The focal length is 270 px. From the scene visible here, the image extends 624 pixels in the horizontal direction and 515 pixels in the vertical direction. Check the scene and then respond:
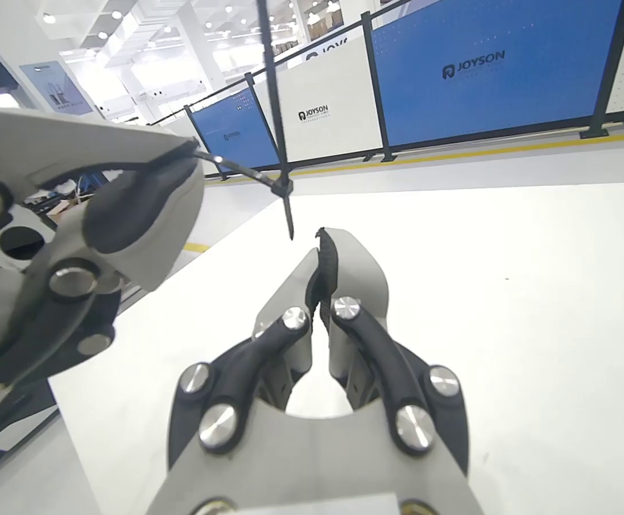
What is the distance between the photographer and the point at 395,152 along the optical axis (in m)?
2.371

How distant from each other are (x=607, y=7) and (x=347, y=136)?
175.9 cm

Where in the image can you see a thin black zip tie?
[252,176]

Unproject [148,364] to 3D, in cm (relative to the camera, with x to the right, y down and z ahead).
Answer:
(-21.7, 14.3, 35.7)

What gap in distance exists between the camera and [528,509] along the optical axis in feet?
0.473

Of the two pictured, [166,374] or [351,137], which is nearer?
[166,374]

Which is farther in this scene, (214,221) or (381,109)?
(214,221)

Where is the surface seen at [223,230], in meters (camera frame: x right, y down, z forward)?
(-0.778, -0.255, 2.373)

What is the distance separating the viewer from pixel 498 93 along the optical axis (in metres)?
1.696

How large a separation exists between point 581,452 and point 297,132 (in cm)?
301.9

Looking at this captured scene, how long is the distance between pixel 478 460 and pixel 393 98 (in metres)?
2.516

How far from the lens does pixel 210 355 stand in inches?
13.09

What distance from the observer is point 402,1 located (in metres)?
1.717

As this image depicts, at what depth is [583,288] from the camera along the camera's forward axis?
231mm

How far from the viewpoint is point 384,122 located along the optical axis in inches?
89.04

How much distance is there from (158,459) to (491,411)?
0.292 metres

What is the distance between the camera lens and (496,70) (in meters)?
1.628

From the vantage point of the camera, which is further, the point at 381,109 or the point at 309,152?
the point at 309,152
